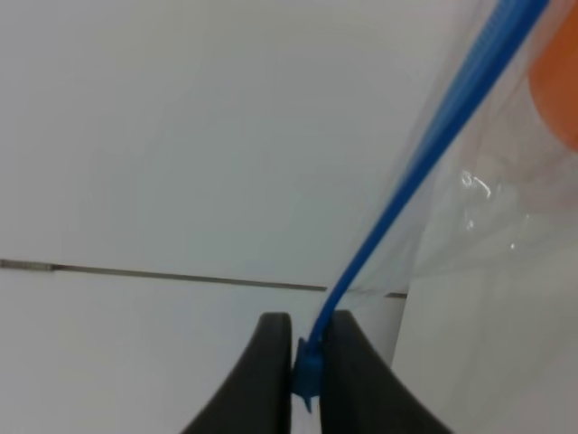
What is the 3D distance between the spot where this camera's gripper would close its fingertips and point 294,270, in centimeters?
26.0

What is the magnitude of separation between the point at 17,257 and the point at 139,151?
10.4cm

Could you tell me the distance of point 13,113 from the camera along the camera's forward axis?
0.350 m

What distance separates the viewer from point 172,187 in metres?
0.367

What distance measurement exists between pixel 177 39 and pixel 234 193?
0.105 m

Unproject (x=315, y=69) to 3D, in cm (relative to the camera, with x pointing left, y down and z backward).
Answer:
(-1.4, -10.1, -36.7)

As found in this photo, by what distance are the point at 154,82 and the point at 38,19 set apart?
8.0 cm

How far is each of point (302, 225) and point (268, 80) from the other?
100 millimetres

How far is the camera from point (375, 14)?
0.365 meters

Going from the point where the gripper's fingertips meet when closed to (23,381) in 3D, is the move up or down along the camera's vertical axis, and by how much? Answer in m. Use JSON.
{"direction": "down", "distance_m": 0.074}

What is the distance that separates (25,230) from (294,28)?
21.9 centimetres

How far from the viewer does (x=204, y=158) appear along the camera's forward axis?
1.203 ft

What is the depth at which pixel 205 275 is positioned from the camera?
376 millimetres

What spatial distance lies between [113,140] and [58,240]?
75 millimetres

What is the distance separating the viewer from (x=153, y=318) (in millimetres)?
369

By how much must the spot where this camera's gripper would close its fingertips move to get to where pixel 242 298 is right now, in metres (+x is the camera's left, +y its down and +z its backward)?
(0.039, 0.024, -0.253)

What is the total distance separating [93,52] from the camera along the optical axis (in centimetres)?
35.0

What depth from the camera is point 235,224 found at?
1.231 feet

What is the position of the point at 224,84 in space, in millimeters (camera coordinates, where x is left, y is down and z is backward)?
(46, -89, -361)

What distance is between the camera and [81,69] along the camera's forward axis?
351 millimetres

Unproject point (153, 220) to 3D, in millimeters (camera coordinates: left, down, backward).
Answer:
(95, 0, -368)
